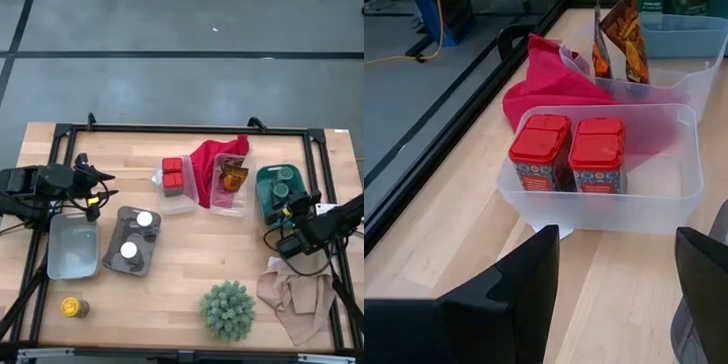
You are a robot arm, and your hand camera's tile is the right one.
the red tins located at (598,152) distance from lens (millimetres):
286
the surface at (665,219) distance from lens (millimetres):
292
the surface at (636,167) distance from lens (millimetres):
377
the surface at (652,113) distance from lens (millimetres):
343
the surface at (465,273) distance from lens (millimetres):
335
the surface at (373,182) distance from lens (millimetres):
1820
